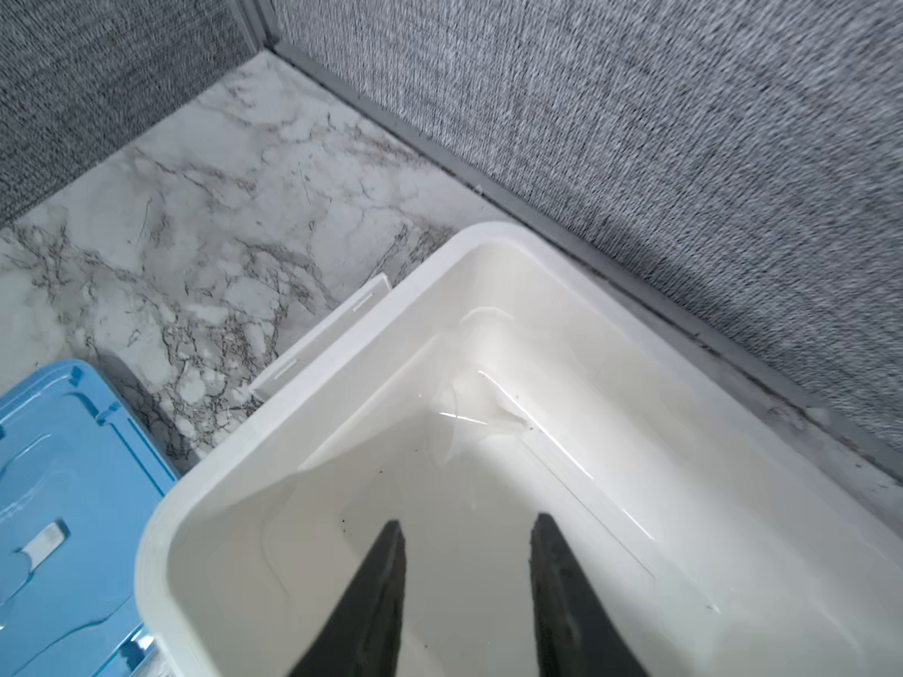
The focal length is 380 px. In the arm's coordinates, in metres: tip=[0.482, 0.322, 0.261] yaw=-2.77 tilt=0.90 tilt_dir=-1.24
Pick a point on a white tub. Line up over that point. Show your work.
White tub: at (153, 528)
Going straight down, the gripper lands at: (444, 522)
Gap right in the picture ≈ -0.122 m
Gap up in the picture ≈ 0.003 m
Picture right, in the arm's axes = (cos(yaw), sin(yaw)) = (cos(-2.77), sin(-2.77)) = (-0.932, -0.363)
Picture up, in the arm's axes = (-sin(yaw), cos(yaw)) = (0.363, -0.932)
Move = gap right × picture right + gap up × picture up = -0.122 × (-0.932, -0.363) + 0.003 × (0.363, -0.932) = (0.115, 0.041) m
Goal = tip + move = (0.482, 0.322) + (0.115, 0.041) = (0.597, 0.363) m
Length of the move = √(0.115² + 0.041²) = 0.122 m
Lined up already (within 0.02 m)? 0.122 ≥ 0.02, so no
